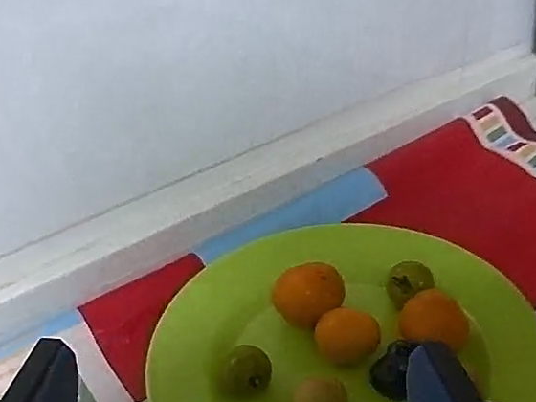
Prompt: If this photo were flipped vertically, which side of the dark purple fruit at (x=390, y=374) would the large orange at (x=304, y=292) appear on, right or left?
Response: left

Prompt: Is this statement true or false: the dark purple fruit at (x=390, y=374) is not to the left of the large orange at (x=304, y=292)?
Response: true

